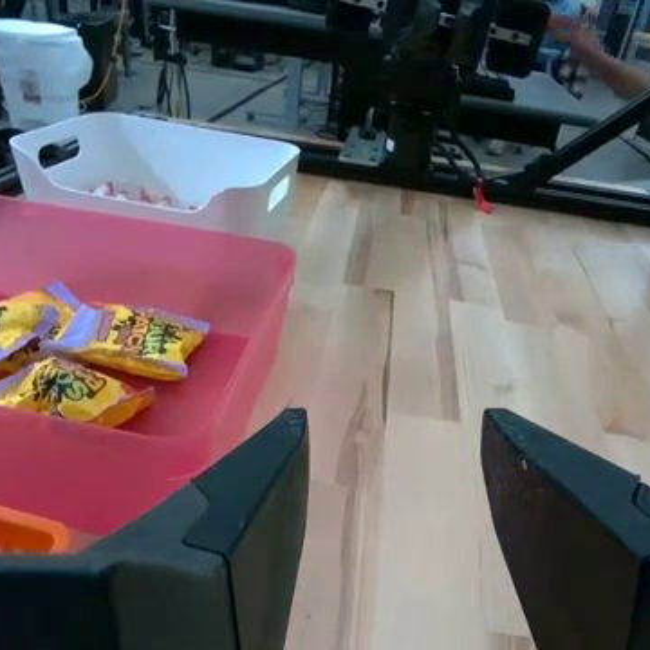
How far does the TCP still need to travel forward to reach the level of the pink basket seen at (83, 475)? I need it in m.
Close to 0.091 metres.
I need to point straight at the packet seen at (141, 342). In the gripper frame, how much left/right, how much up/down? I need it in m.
It's 0.127 metres left and 0.064 metres down in the gripper's frame.
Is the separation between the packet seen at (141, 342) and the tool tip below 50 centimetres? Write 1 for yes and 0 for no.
1
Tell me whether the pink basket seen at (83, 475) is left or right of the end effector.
It's left for the pink basket seen at (83, 475).
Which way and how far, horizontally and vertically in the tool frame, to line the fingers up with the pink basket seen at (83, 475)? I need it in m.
Move 0.109 metres left and 0.071 metres down.
